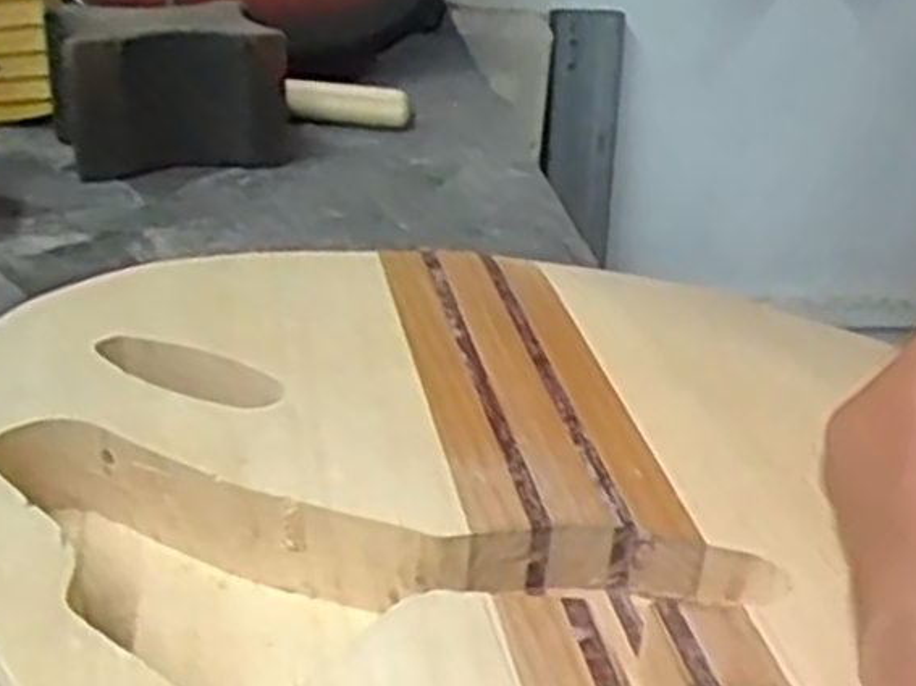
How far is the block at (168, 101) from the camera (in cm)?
54.7
